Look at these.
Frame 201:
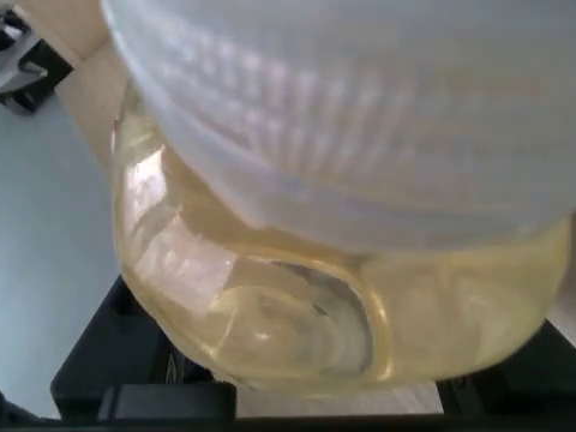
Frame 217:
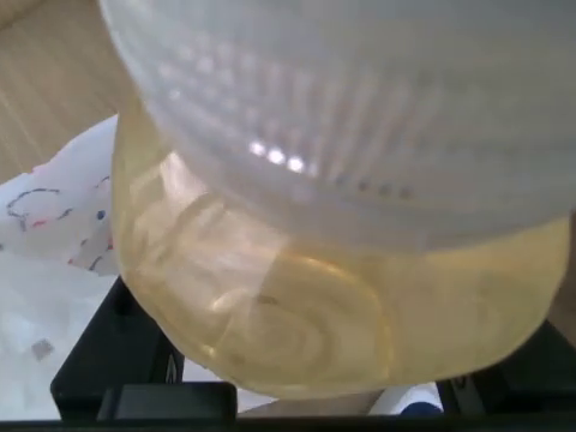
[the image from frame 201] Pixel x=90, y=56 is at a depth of 65 cm.
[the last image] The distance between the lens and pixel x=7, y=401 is 17 cm.
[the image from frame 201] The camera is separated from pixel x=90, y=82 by 62 cm.
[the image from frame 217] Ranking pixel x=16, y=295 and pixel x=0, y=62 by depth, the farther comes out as pixel x=0, y=62.
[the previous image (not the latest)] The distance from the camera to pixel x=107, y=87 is 60 cm.
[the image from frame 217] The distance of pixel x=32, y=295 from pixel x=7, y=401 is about 7 cm.
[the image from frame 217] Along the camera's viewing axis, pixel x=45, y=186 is 21 cm out.
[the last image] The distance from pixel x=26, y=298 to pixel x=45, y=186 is 7 cm.
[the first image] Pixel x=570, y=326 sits 31 cm from the camera.
